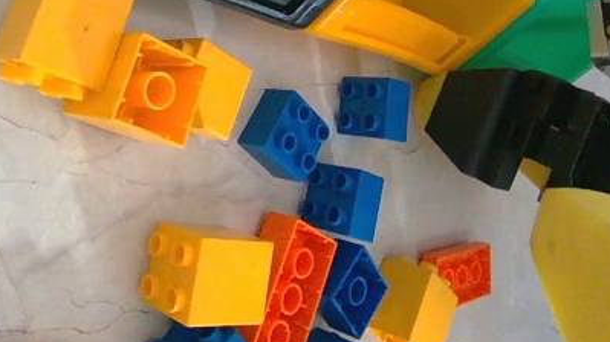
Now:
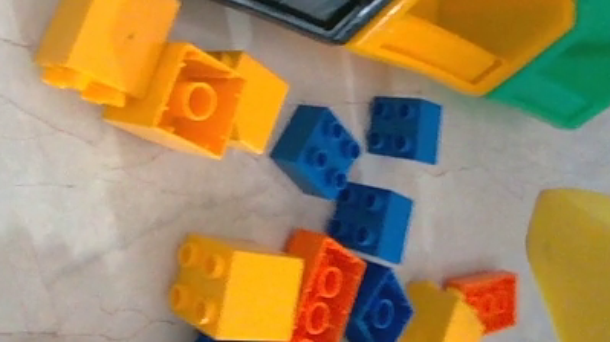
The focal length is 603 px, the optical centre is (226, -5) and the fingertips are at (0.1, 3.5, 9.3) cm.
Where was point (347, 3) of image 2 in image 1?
out of view
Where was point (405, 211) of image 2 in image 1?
[376, 189]
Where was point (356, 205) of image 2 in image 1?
[327, 186]
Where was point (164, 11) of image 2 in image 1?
[120, 1]
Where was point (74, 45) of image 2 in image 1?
[26, 39]
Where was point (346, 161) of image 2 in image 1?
[315, 142]
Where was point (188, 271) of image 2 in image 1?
[158, 260]
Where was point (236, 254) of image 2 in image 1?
[204, 242]
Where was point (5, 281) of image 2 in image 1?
out of view
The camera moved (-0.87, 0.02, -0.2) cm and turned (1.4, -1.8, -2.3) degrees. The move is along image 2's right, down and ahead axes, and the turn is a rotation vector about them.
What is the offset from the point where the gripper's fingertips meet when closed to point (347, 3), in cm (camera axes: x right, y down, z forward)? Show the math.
Match in image 1: out of view, so can't triangulate
Depth ≈ 25.8 cm
Right of the camera = (x - centre x) · depth / focal length = (347 - 226) · 25.8 / 603 = 5.2 cm
Down from the camera = (y - centre y) · depth / focal length = (3 - (-5)) · 25.8 / 603 = 0.3 cm
Offset = (right, down, depth) - fingertips = (5.2, 0.3, 25.8) - (0.1, 3.5, 9.3) = (5.1, -3.2, 16.5) cm
Between the fingers? no
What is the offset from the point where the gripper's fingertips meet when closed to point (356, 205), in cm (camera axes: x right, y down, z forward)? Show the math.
Match in image 1: (327, 186)
Lens distortion: small
Corrected for the turn = (327, 186) rotated by (-1.4, 1.8, 2.3) degrees = (339, 208)
Shift in x = 339 - 356 = -17 px
Pixels from centre = 339 - 226 = 113 px
Depth = (focal length · move right - pixels from centre · move ahead) / shift = (603 · (-0.87) - 113 · (-0.2)) / (-17) = (-524.61 - (-22.6)) / (-17) = -502.01 / (-17) = 29.5 cm
Right of the camera = (x - centre x) · depth / focal length = (356 - 226) · 29.5 / 603 = 6.4 cm
Down from the camera = (y - centre y) · depth / focal length = (205 - (-5)) · 29.5 / 603 = 10.3 cm
Offset = (right, down, depth) - fingertips = (6.4, 10.3, 29.5) - (0.1, 3.5, 9.3) = (6.3, 6.8, 20.2) cm
Between the fingers? no
